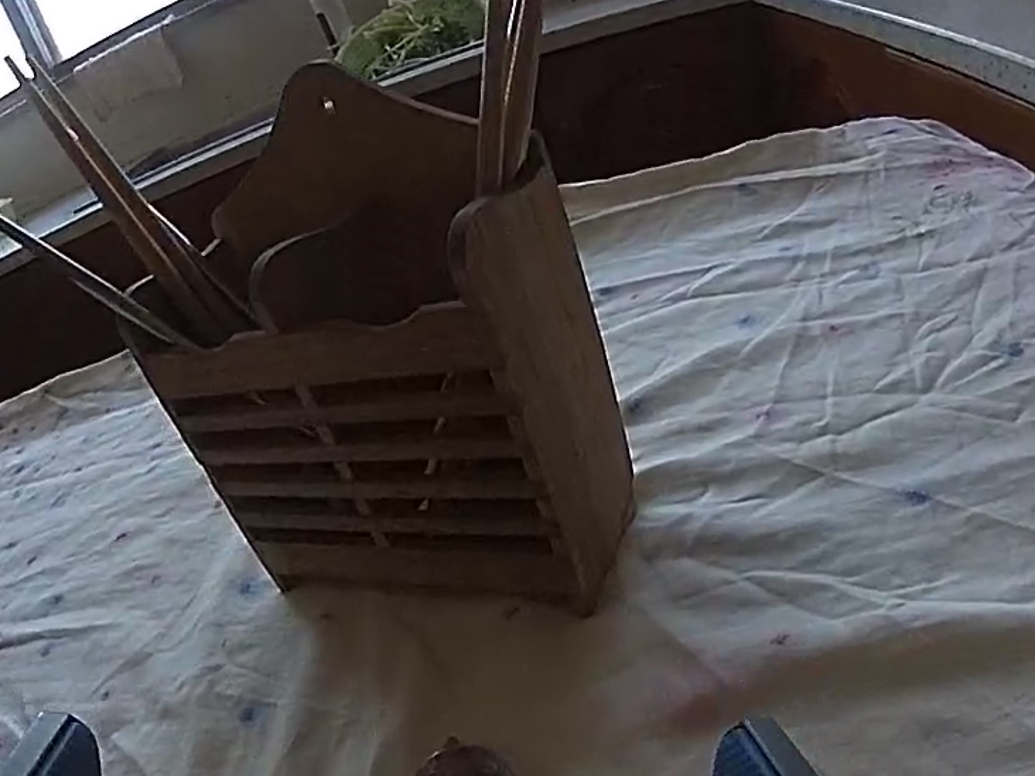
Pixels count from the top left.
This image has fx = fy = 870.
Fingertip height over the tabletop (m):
0.108
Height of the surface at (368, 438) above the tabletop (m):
0.071
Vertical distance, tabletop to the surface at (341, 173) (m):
0.142
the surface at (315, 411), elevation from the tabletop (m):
0.084
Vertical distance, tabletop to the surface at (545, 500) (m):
0.047
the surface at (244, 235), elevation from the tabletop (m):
0.129
